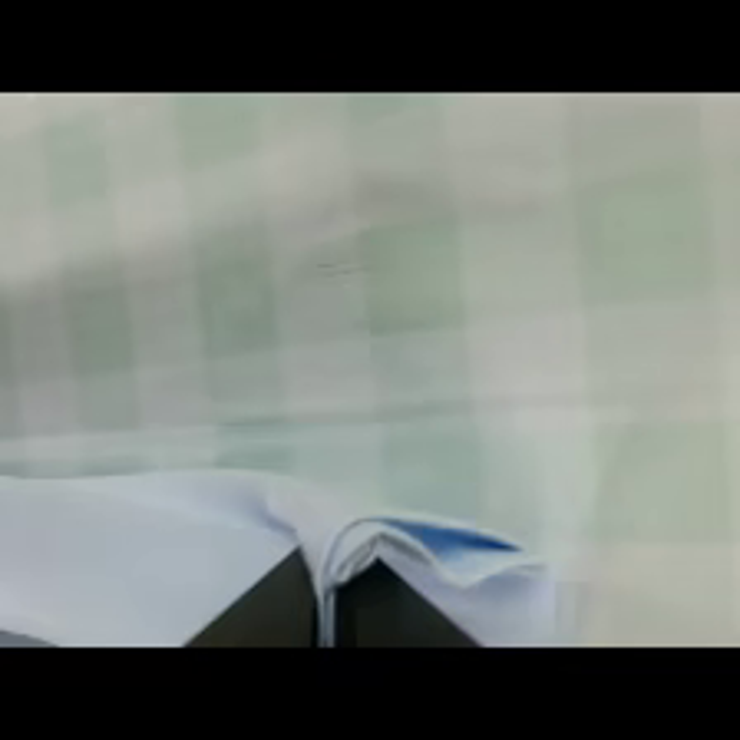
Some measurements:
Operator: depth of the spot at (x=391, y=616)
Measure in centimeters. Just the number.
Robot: 14.3
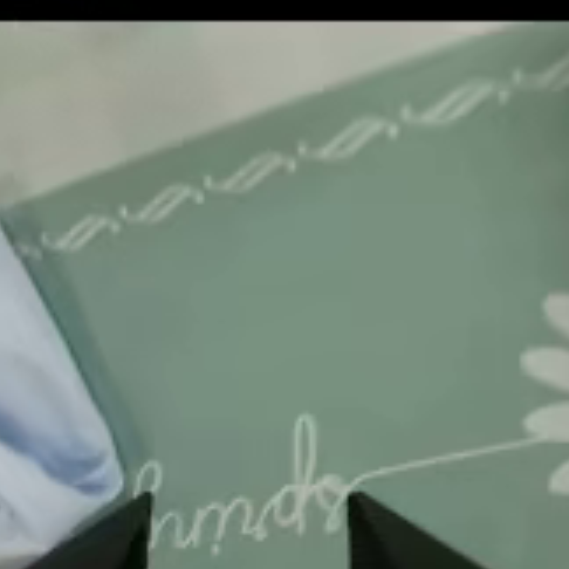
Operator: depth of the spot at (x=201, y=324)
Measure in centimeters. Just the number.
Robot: 30.5
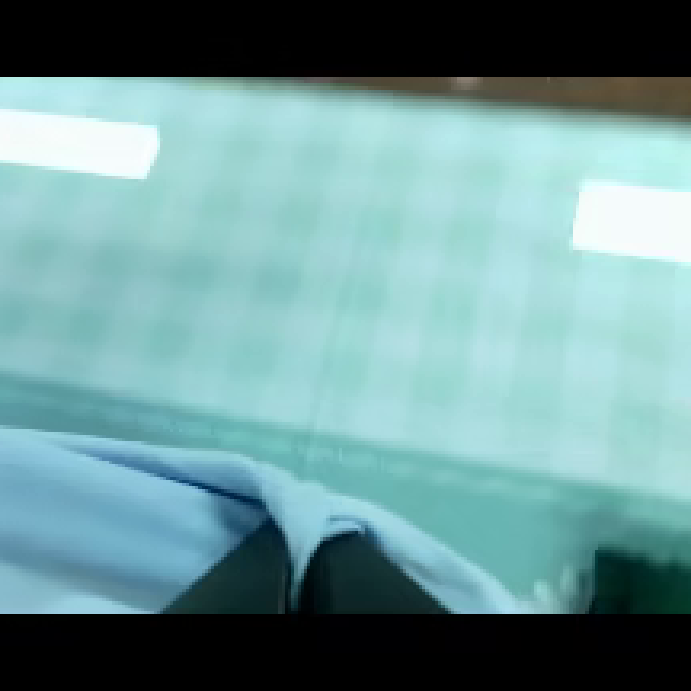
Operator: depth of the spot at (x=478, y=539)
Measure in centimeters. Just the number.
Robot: 55.8
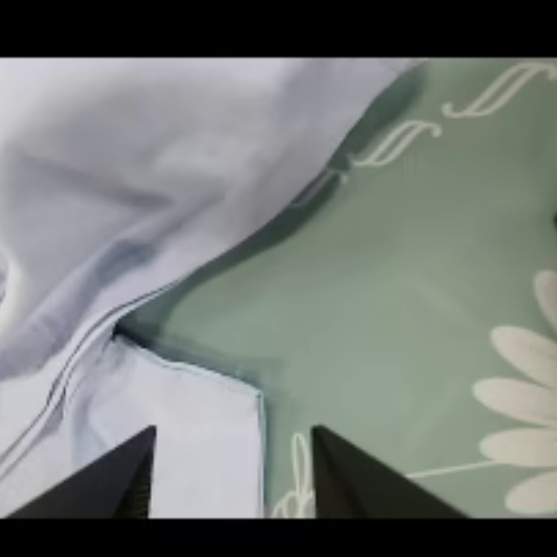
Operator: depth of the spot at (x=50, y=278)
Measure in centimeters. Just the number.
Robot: 30.9
